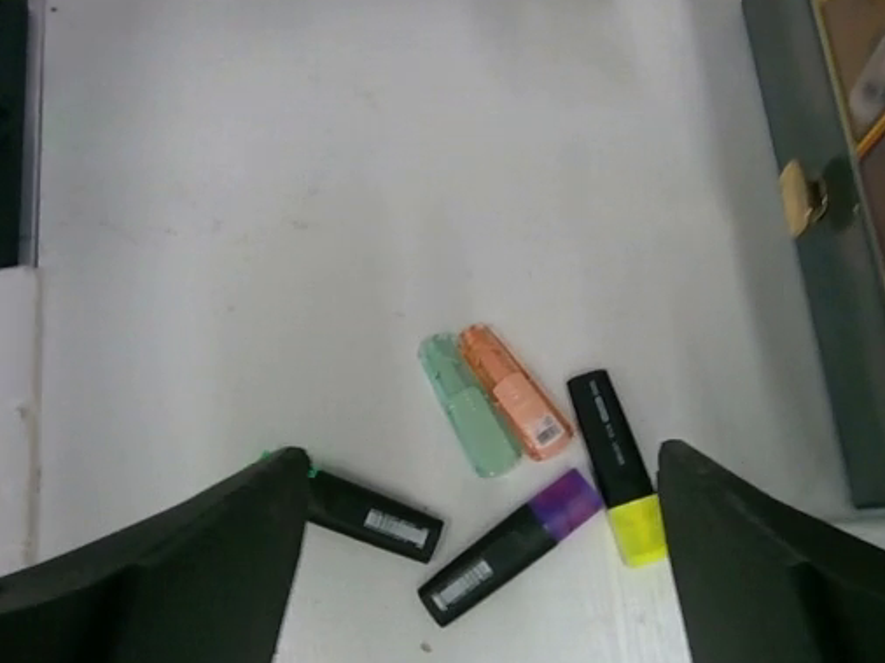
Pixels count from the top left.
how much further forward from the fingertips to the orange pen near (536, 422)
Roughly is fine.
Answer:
Looks like 0.13 metres.
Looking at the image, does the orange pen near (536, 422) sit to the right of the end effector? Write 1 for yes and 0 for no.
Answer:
1
